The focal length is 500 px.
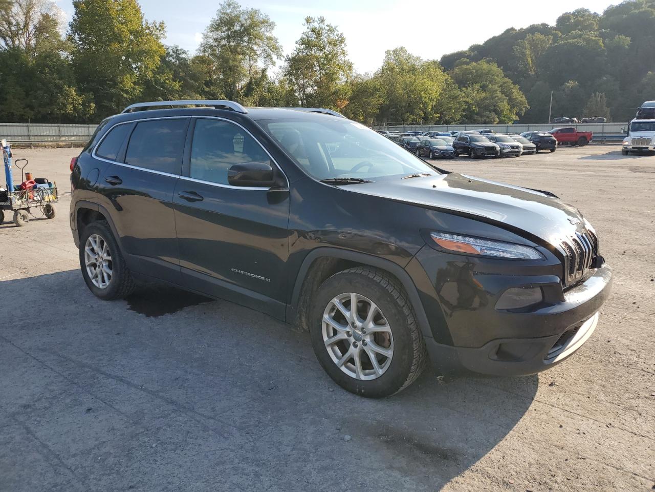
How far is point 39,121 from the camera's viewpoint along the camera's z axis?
51.0 m

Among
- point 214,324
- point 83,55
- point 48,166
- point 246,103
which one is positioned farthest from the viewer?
point 246,103

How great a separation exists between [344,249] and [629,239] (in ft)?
21.0

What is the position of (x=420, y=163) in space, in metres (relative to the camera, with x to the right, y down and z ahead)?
(0.83, -0.74, 4.50)

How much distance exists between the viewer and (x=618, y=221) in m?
9.20

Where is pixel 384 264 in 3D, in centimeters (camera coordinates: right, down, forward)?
(33, 11, 296)

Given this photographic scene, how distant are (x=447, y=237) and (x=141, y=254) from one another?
2.99m

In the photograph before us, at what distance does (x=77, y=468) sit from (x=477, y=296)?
2267 millimetres

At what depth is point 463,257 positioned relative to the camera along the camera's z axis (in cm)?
271

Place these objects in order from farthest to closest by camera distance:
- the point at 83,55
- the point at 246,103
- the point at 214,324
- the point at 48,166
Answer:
1. the point at 246,103
2. the point at 83,55
3. the point at 48,166
4. the point at 214,324

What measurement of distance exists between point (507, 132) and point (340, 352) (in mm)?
60371

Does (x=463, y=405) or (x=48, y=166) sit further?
(x=48, y=166)

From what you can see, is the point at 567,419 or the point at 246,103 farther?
the point at 246,103

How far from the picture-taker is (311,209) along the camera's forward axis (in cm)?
330

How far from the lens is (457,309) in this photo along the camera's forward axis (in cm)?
275

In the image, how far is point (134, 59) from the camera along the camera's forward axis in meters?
56.3

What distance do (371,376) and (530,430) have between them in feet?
3.17

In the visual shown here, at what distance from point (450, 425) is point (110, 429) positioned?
1.98m

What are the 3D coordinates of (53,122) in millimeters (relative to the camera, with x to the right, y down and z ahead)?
(-28066, -12628, 51406)

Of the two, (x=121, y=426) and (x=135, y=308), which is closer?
(x=121, y=426)

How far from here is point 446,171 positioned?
15.2 feet

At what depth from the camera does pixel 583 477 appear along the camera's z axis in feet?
8.21

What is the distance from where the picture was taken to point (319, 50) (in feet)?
193
